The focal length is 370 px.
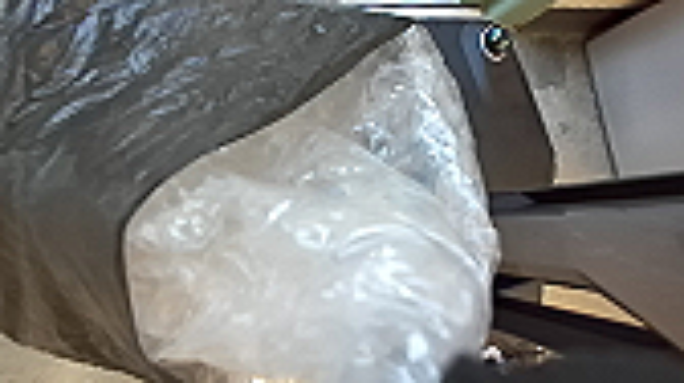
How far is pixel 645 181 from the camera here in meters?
0.179

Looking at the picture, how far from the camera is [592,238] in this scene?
0.446ft

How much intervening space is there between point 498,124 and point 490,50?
0.376 ft

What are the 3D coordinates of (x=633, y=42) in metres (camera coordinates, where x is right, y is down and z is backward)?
(0.786, -0.403, -0.994)

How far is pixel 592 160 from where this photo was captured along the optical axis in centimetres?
108.2

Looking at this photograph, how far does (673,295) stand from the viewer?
0.125 meters

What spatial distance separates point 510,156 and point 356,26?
46.3cm

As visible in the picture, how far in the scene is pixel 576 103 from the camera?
1078 millimetres

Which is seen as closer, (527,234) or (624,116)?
(527,234)

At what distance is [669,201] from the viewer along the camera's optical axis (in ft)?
0.475

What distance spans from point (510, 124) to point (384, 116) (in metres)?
0.479

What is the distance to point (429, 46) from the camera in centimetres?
17.2

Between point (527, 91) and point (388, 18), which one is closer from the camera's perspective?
point (388, 18)

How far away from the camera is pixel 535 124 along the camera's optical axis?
59.3 centimetres

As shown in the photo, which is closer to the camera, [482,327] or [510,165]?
[482,327]

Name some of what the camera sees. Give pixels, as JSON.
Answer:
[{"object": "trash bag", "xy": [315, 254]}]

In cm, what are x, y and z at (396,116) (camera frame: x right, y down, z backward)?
(2.4, -3.3, -15.9)

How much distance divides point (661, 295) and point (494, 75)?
20.01 inches
